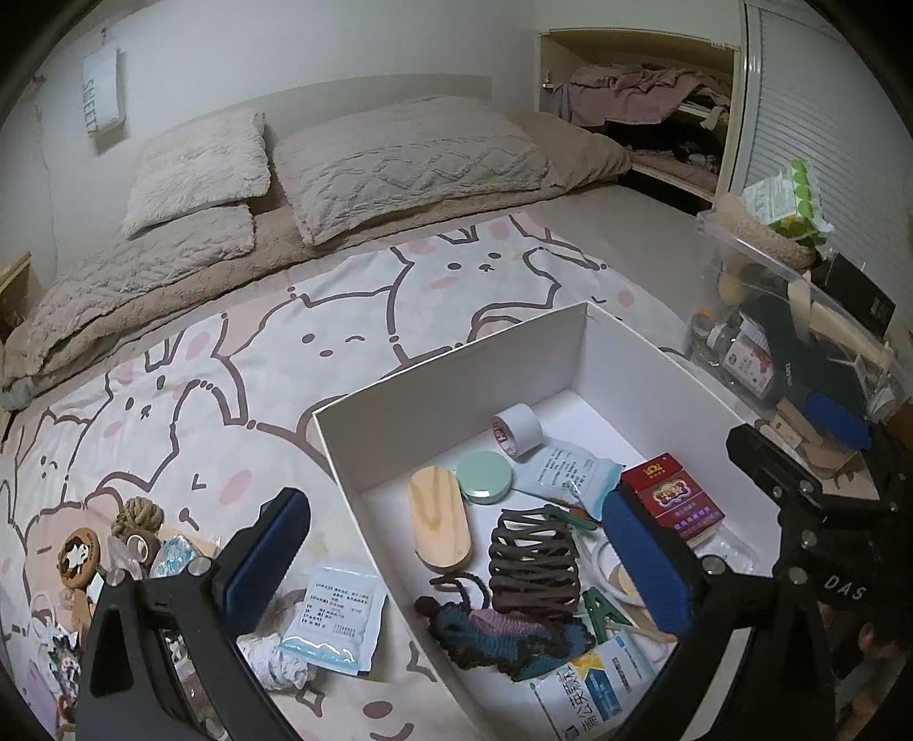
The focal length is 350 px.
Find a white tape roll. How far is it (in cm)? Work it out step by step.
Location: (518, 431)
Endpoints: (505, 409), (528, 450)
Apparent size = sqrt((528 - 505)**2 + (450 - 409)**2) = 47 px
Physical size ~ 4.2 cm
Depth = focal length * physical size / apparent size = 350 * 4.2 / 47 = 31.3 cm
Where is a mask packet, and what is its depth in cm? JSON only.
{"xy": [334, 628], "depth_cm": 19.4}
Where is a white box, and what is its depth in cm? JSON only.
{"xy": [600, 389], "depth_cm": 33.6}
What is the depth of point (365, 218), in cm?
65.0
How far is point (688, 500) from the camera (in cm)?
22.5
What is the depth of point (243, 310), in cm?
49.8
